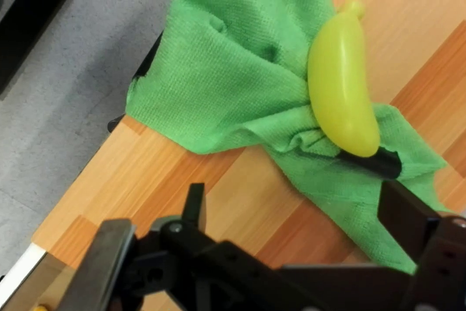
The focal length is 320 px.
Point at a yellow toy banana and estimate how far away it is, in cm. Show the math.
Position in the image: (342, 83)
Opposite edges: (332, 17), (348, 152)
Size in pixels = sqrt((348 - 332)**2 + (152 - 17)**2) = 136 px
Physical size ~ 8.1 cm
Depth = focal length * physical size / size in pixels = 320 * 8.1 / 136 = 19.1 cm
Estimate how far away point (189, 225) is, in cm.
11.8
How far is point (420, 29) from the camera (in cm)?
21.0
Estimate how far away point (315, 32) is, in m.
0.202
